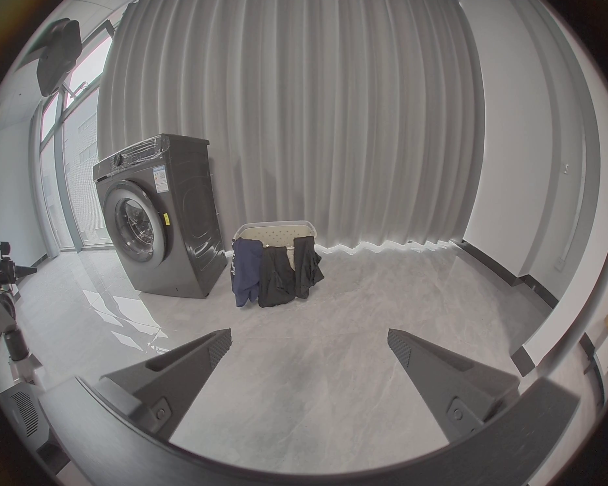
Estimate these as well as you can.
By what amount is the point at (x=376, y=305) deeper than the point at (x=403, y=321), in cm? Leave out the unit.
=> 10.8
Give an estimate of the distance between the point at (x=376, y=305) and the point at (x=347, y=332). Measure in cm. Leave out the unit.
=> 23.9
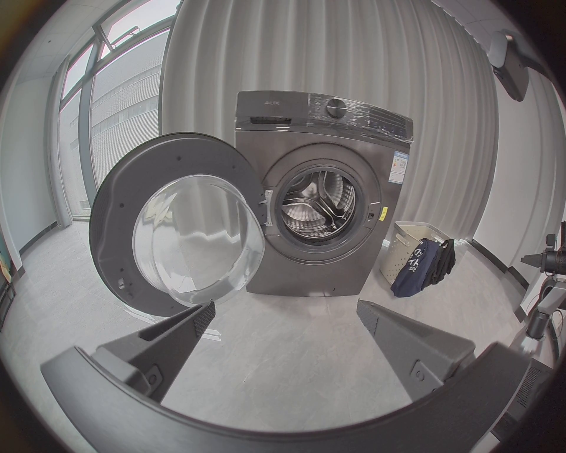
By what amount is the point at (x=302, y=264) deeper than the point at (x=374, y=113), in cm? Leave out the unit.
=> 26.5
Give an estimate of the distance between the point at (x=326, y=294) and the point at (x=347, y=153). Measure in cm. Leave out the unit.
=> 63.5
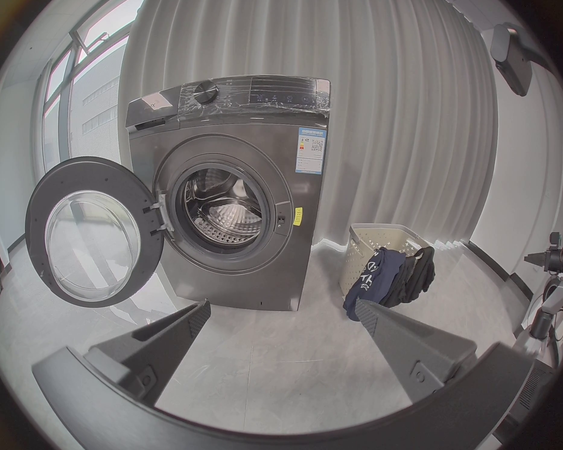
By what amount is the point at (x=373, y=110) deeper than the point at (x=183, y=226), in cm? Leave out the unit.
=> 22.0
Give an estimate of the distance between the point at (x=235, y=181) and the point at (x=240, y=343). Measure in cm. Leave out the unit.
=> 67.7
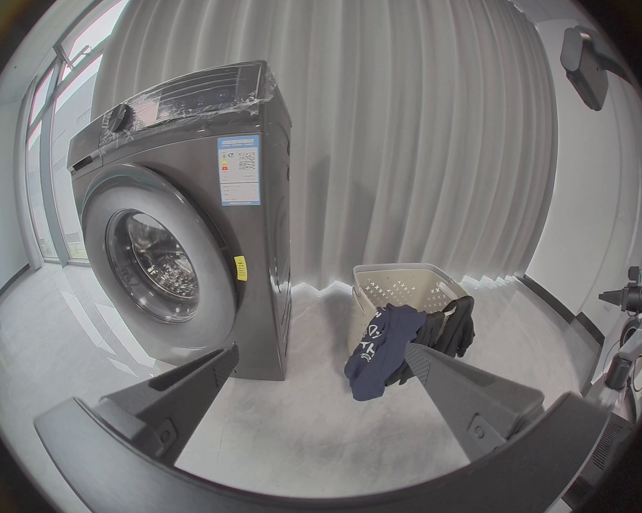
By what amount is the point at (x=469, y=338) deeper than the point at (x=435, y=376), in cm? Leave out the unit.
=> 37.9
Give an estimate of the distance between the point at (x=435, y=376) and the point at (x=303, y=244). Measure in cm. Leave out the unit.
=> 92.4
